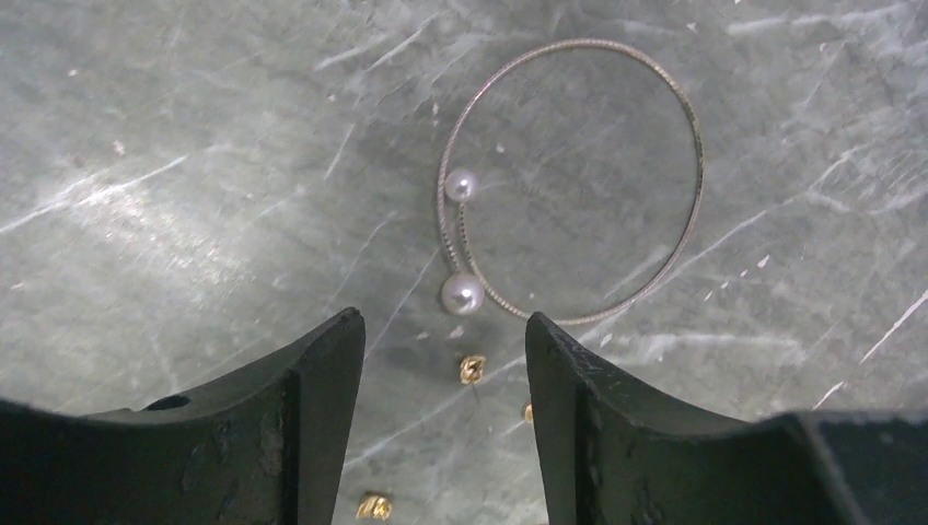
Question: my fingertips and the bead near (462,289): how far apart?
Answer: Approx. 34 millimeters.

